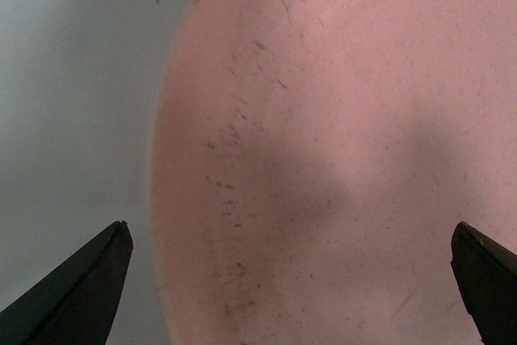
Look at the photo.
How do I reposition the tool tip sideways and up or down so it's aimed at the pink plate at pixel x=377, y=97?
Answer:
right: 3.5 centimetres and up: 1.6 centimetres
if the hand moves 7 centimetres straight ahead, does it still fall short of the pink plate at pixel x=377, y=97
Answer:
no
